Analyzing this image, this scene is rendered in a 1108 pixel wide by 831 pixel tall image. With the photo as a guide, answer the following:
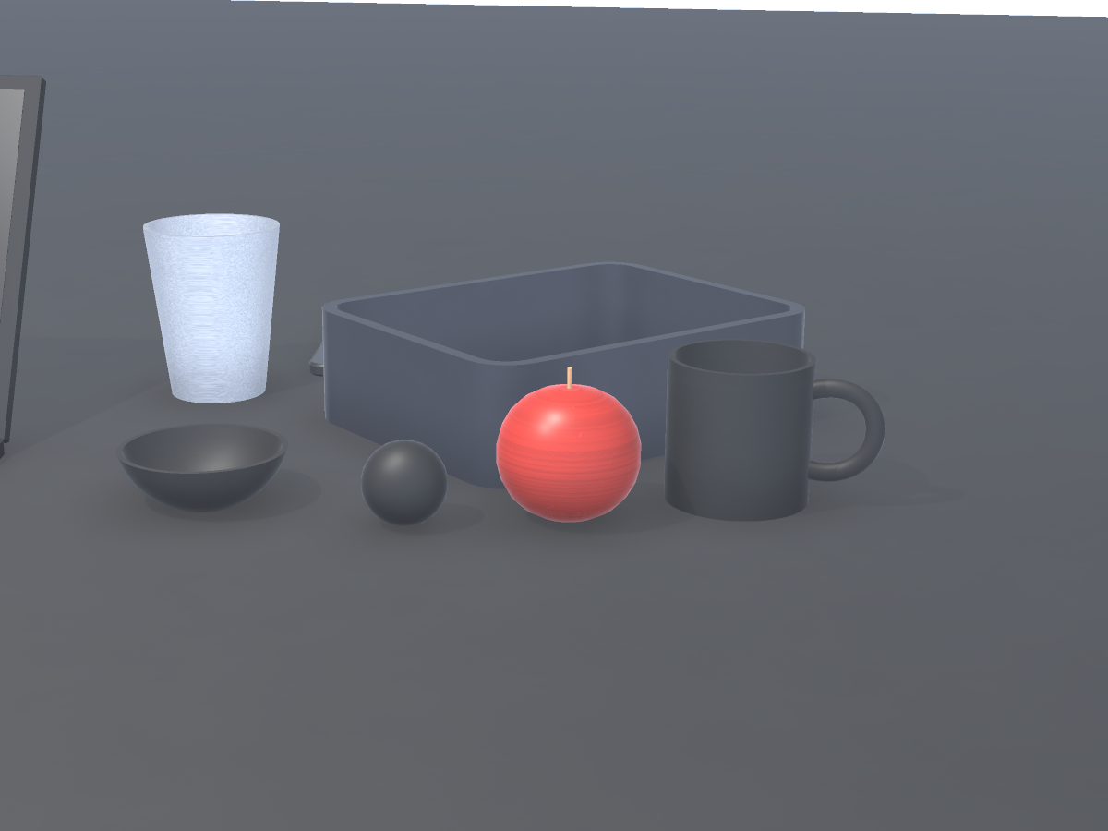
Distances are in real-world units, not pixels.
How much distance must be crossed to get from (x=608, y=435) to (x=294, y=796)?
29.4 cm

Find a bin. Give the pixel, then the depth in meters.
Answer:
(518,325), 1.128 meters

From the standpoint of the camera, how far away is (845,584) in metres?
0.795

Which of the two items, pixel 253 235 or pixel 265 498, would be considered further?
pixel 253 235

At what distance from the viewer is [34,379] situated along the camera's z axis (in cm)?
112.3

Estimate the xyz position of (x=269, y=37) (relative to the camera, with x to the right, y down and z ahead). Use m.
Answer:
(-0.656, -0.870, 4.025)

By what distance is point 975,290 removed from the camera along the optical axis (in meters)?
1.417

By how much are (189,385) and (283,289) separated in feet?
1.088

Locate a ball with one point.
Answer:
(403, 483)

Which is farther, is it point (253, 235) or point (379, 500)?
point (253, 235)

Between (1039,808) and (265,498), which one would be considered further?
(265,498)

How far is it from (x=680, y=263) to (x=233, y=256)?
55.9 cm

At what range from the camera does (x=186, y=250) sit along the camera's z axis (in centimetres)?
103.6

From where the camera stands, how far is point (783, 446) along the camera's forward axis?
0.871 m

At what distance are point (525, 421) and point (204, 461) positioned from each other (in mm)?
189

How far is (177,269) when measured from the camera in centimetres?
104.2

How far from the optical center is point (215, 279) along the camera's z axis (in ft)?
3.421

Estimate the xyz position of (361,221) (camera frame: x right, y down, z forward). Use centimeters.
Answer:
(-18.7, -18.9, 169.7)

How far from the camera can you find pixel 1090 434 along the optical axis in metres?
1.029
